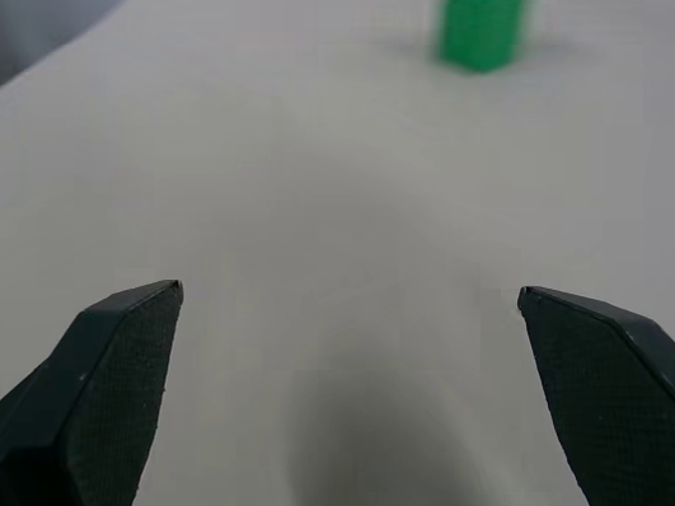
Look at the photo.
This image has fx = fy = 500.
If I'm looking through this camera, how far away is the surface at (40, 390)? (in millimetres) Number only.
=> 60
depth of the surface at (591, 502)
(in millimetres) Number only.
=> 77
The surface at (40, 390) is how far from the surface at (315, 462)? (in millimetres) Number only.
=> 71
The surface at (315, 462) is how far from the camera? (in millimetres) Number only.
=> 114
